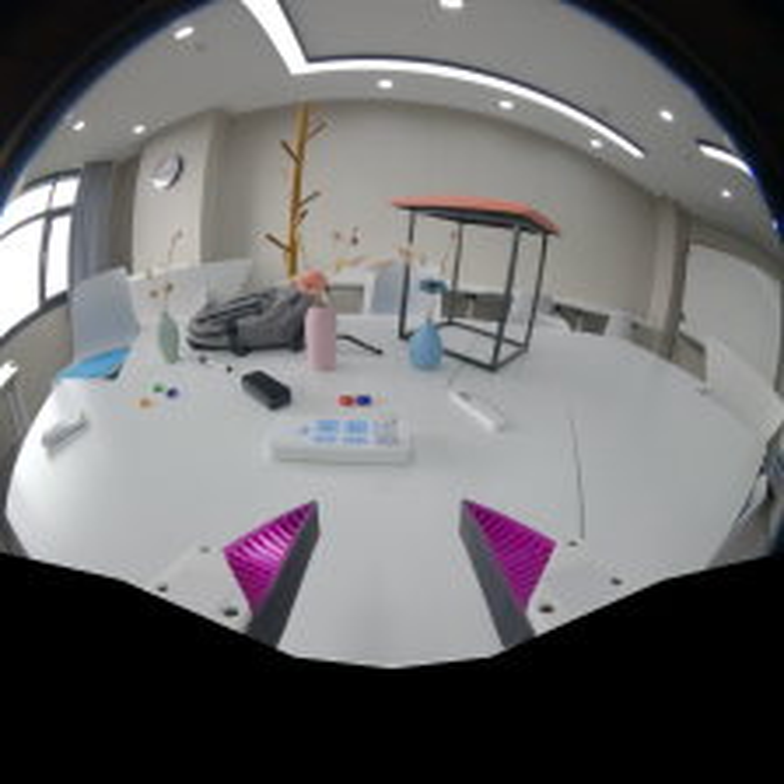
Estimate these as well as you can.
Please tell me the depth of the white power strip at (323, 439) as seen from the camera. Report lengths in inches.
17.4 inches.
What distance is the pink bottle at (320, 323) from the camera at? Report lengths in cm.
68.3 centimetres.
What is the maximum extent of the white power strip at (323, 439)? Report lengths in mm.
211 millimetres.
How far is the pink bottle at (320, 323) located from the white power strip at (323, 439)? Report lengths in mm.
337 millimetres.
